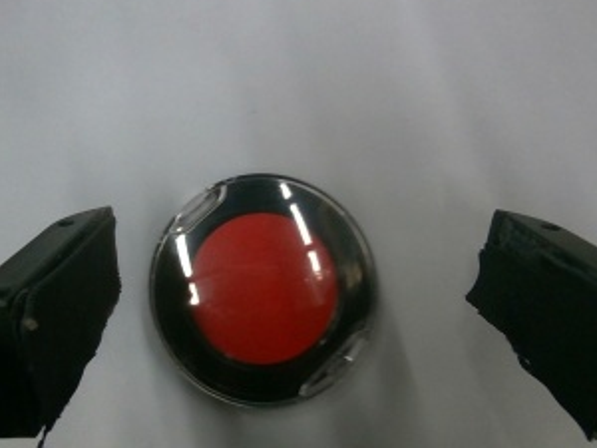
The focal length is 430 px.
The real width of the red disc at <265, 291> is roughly 3.8cm.
